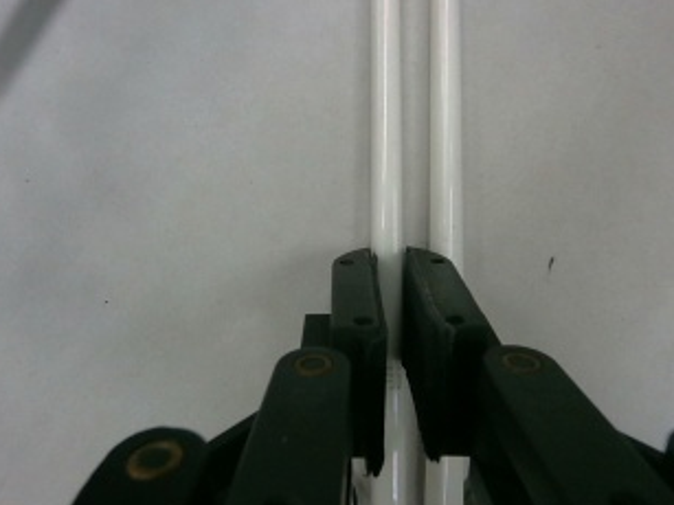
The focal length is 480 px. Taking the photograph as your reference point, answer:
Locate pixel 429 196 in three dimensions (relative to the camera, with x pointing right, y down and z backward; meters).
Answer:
(0.019, -0.012, -0.098)

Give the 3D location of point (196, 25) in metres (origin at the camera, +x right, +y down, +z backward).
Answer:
(-0.031, -0.051, -0.107)

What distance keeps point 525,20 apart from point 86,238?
0.370 feet

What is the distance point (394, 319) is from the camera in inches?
3.72

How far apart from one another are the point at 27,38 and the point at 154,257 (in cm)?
5.5

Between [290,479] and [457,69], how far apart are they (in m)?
0.096

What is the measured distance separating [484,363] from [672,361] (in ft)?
0.260

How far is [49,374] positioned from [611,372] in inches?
5.19

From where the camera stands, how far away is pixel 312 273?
0.361 feet

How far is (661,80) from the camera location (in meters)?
0.112

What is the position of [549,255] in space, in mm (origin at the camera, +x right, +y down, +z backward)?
(51, 1, -112)

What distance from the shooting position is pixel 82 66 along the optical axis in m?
0.107

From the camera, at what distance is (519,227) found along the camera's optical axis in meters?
0.112

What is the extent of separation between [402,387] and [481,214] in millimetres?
44

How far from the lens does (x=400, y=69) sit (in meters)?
0.106

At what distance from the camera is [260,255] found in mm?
109

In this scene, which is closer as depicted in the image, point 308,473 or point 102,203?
point 308,473

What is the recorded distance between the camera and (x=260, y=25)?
0.108 metres

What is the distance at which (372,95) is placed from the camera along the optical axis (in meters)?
0.108

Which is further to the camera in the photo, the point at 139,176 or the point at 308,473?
the point at 139,176

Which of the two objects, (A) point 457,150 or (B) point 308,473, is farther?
(A) point 457,150
